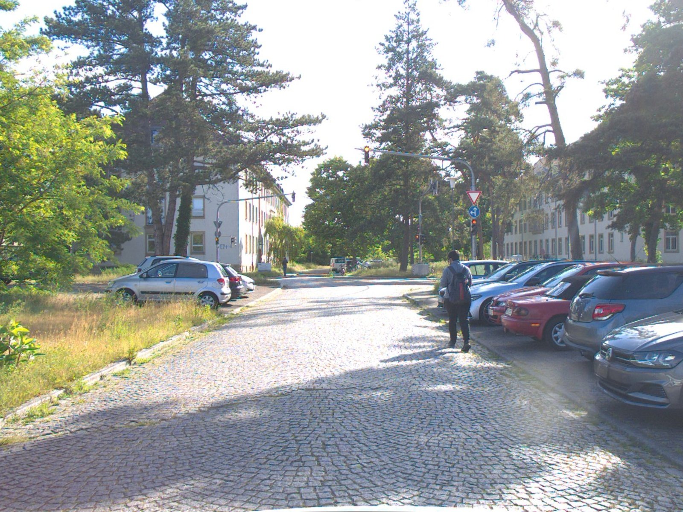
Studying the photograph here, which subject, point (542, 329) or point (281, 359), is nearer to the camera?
point (281, 359)

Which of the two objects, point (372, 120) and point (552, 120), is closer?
point (552, 120)

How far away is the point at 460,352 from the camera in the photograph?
38.0ft

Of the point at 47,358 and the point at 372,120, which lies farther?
the point at 372,120

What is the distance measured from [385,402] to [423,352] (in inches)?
171

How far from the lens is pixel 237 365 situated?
10.2 m

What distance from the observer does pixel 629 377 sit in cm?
669

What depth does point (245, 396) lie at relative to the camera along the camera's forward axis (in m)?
7.78

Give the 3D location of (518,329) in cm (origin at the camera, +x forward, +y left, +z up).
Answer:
(1224, -316, -125)

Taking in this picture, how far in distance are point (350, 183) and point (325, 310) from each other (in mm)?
58547

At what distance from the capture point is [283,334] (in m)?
14.1

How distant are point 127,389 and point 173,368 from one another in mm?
1605

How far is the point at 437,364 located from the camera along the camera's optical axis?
1028cm

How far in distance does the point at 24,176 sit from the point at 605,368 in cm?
1667

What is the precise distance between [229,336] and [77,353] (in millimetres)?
4084

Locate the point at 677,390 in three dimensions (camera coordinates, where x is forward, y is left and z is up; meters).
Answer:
(6.35, -3.12, -1.19)

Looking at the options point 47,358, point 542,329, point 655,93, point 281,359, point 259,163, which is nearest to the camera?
point 47,358

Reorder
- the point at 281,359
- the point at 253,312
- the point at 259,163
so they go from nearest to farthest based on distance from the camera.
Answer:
the point at 281,359
the point at 253,312
the point at 259,163

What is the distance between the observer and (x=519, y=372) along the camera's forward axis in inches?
388

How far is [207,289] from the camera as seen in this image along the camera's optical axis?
827 inches

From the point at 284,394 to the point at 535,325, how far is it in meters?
5.55

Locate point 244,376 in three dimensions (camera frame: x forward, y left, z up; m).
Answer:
(9.19, 1.28, -1.53)

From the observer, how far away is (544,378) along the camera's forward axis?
9.16 meters
